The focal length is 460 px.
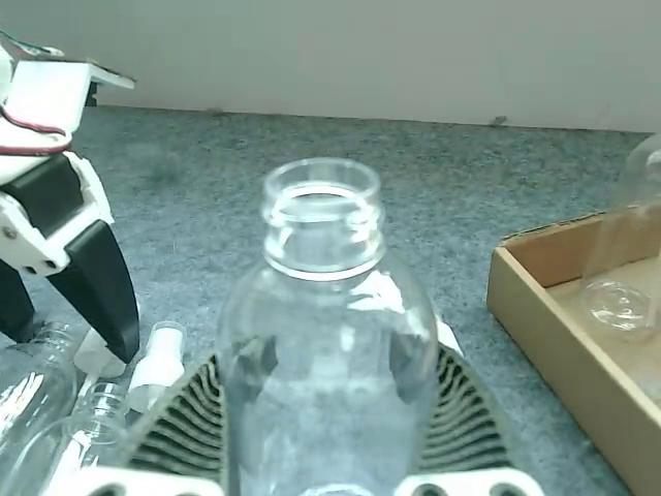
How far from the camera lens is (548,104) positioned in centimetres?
39.3

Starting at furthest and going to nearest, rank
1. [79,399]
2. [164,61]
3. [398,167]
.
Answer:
[164,61]
[398,167]
[79,399]

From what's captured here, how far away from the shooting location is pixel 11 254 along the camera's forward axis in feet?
0.532

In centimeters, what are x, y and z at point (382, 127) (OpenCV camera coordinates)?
(3.6, -10.9, 42.1)

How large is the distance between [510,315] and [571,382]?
43mm

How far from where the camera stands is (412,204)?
1.078ft

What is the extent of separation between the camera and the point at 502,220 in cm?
30.7

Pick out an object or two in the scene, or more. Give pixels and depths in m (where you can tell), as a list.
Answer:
- cardboard box (538, 311): 0.202 m
- upright topless bottle (321, 331)

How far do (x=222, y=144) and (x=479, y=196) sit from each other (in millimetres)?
229

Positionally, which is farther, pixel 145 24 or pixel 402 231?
pixel 145 24

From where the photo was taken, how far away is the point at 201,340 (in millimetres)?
245

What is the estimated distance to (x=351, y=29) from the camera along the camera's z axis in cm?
39.5

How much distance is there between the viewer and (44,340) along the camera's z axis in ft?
0.724

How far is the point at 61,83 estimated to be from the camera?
0.563 feet

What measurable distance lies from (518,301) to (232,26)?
1.152 ft

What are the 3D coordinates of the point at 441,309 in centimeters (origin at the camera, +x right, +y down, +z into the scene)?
(5.3, 3.3, 25.1)

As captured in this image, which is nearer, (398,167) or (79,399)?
(79,399)

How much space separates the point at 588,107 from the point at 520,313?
0.832 ft
